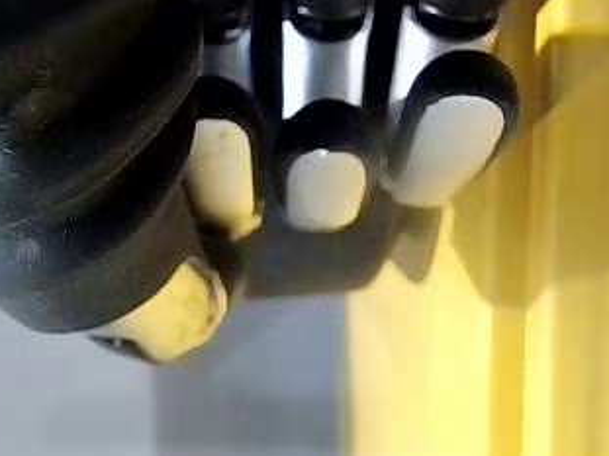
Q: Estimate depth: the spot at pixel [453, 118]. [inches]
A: 5 inches or so.
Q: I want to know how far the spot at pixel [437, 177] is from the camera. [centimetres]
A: 12 centimetres from the camera.
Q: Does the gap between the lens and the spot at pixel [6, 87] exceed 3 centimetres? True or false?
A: True
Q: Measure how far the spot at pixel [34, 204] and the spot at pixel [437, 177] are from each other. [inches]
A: Roughly 3 inches.
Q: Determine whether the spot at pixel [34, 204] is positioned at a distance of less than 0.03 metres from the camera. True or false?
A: False
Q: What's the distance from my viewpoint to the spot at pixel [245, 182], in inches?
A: Around 5 inches.
